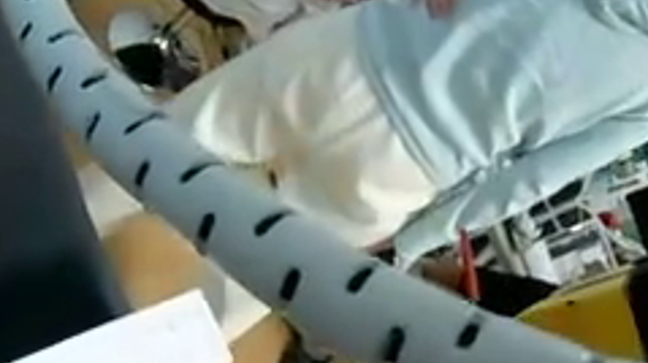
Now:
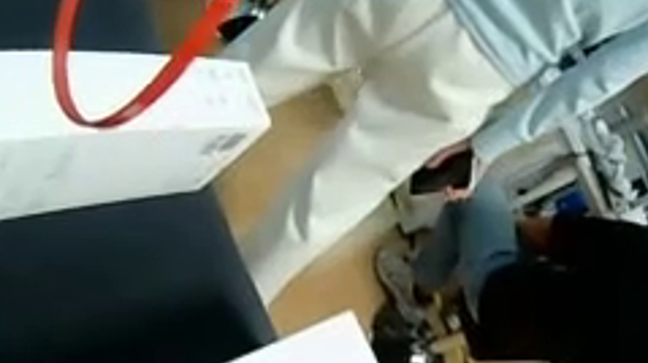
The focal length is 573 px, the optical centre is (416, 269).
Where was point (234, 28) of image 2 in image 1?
[138, 65]
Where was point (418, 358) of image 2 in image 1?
out of view
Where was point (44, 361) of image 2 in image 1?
out of view
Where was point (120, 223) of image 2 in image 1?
out of view
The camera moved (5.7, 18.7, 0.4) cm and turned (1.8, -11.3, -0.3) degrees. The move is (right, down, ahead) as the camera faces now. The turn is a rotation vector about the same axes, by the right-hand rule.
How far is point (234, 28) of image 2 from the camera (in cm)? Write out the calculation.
Match in image 1: (138, 65)
Lens distortion: too large to triangulate
Depth ~ 182.9 cm
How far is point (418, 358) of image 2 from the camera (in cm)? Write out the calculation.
Match in image 1: out of view, so can't triangulate
Depth ~ 183.4 cm
